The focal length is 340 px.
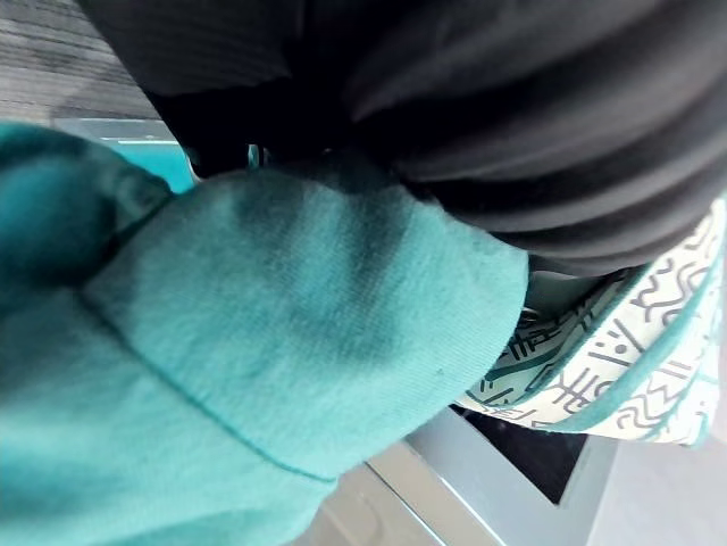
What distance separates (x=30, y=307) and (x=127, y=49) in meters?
0.048

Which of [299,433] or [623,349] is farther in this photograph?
[623,349]

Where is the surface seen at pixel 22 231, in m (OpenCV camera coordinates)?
(-0.057, -0.009, 0.056)

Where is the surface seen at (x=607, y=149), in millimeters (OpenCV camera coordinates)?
(35, -20, 51)

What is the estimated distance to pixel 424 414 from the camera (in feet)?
0.248

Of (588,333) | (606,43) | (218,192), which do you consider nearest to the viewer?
(606,43)

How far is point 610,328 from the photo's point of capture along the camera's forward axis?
3.28 inches

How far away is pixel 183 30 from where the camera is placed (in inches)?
2.24

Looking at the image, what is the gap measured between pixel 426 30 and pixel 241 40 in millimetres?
33

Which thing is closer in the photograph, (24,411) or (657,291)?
(24,411)

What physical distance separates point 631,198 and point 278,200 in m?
0.060

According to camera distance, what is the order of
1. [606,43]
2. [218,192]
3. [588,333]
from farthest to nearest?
[588,333], [218,192], [606,43]

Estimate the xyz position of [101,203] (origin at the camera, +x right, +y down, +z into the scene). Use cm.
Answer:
(-4.9, -1.5, 6.2)

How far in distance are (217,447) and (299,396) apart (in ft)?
0.054

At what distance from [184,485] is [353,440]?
0.031 m

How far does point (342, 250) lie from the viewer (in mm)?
61

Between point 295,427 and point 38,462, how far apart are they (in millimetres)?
41

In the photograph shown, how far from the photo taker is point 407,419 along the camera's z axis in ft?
0.239

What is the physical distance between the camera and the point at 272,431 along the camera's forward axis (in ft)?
0.203

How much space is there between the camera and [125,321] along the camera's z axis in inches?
2.23

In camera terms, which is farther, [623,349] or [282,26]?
[623,349]

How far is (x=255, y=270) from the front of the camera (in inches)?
2.37

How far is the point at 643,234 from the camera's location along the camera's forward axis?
0.207 feet
